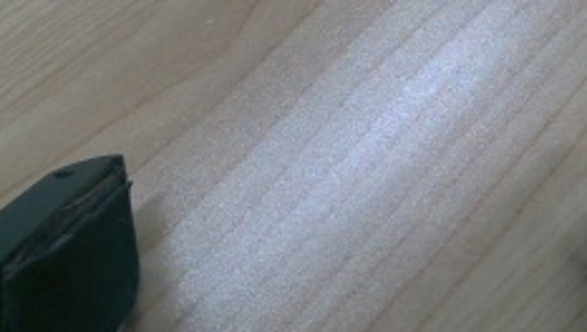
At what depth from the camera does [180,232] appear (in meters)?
0.105

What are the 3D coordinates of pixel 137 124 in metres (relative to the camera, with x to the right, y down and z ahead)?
(-0.031, -0.008, 0.113)

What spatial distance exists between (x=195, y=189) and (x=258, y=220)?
0.045 ft

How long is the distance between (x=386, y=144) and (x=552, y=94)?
3.7 cm

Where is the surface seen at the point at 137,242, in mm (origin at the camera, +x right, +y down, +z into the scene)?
(-29, 15, 104)

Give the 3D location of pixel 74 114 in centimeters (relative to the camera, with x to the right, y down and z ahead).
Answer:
(-4.4, -1.0, 11.4)

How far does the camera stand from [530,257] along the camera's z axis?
0.100 metres

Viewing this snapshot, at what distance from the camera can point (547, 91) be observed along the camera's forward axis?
113 mm

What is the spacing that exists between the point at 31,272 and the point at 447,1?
99 mm

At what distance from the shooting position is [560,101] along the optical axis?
0.367 ft

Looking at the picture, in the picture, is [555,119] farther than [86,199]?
Yes

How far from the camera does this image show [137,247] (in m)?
0.104

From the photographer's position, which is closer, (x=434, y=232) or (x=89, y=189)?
(x=89, y=189)

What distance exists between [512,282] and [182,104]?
0.074 m

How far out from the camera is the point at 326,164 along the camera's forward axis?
0.356 feet

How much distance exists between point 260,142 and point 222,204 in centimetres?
1.5

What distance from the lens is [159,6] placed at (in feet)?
0.403

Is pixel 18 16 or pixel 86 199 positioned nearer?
pixel 86 199

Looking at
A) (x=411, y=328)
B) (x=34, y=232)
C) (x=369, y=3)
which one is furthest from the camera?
(x=369, y=3)

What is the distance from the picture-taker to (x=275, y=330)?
0.098 metres

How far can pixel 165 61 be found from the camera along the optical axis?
118mm

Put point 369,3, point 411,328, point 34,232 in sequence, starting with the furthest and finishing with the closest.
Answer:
point 369,3, point 411,328, point 34,232

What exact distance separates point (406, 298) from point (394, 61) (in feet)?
0.163
